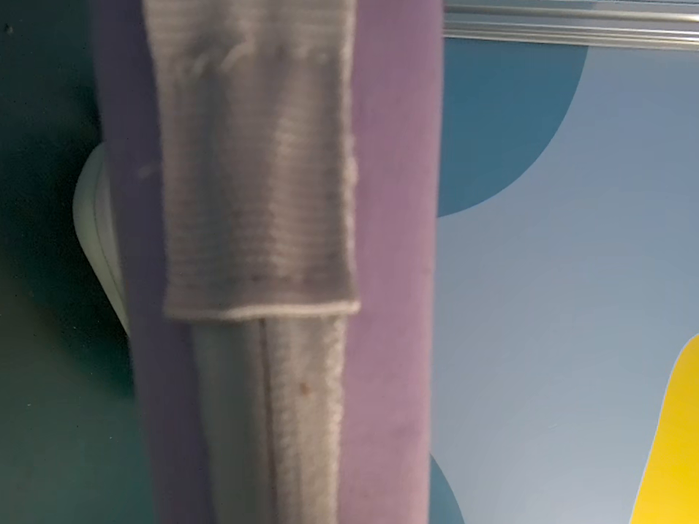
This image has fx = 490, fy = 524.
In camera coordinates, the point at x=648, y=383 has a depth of 25.1 inches.
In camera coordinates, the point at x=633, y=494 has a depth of 24.6 inches.
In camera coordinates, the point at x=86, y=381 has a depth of 10.2 inches.
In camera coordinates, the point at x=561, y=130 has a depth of 26.7 inches.
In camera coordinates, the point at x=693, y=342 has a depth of 25.1 inches.
